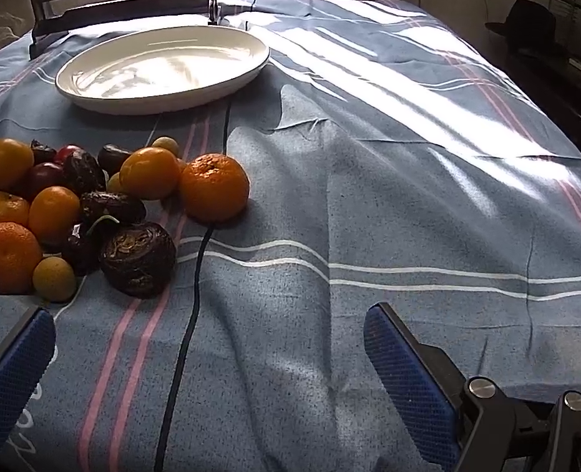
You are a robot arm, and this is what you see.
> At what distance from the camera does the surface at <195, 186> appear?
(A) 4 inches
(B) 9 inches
(B) 9 inches
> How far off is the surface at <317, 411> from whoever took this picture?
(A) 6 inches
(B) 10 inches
(A) 6 inches
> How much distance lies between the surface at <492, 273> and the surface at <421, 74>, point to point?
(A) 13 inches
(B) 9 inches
(A) 13 inches
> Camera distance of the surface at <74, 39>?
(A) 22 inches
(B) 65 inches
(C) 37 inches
(A) 22 inches
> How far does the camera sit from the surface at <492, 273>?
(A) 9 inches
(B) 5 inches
(A) 9 inches
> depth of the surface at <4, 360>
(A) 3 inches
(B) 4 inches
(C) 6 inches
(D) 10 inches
(A) 3 inches
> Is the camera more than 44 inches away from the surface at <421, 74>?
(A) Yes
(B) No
(B) No
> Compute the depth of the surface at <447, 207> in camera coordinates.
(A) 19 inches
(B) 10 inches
(B) 10 inches
